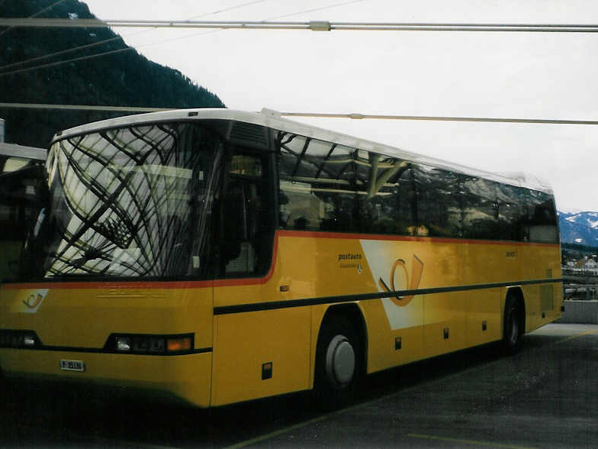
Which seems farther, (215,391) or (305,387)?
(305,387)

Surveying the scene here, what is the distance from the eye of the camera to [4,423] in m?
7.74

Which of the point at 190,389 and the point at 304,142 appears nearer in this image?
the point at 190,389

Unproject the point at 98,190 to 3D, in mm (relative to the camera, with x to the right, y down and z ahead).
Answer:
(-1927, -327, 6953)

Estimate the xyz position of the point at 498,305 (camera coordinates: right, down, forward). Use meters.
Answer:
(3.73, 1.51, 13.70)

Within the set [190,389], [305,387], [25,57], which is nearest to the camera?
[190,389]

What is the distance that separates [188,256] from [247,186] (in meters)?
1.17

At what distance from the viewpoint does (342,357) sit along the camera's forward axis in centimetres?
855

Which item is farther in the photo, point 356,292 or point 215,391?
point 356,292

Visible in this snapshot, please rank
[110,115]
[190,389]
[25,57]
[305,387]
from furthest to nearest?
[25,57]
[110,115]
[305,387]
[190,389]

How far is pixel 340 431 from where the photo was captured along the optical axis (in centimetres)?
748

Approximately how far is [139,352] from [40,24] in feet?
17.3

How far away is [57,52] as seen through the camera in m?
15.9

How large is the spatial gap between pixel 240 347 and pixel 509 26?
6.68m

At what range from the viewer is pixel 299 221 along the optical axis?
8.04m

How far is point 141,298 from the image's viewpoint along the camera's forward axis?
21.1 ft

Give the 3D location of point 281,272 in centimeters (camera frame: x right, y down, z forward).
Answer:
(-18, 51, 762)

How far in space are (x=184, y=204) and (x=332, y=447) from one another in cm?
265

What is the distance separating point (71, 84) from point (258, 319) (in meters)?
11.9

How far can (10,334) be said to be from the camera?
7.22 meters

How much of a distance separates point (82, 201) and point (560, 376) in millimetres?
8152

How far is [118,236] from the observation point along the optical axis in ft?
21.9

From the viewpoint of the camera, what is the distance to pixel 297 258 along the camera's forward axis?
792cm
